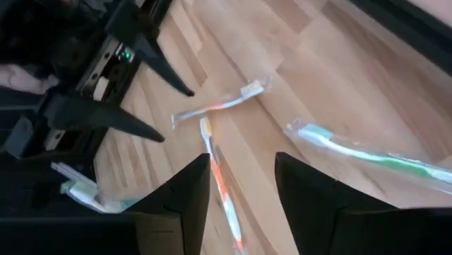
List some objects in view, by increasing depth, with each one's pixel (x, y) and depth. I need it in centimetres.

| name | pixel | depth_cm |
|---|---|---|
| green and white toothbrush | [319, 136] | 22.4 |
| orange and white toothbrush | [256, 88] | 28.4 |
| orange and white toothbrush | [206, 132] | 34.4 |

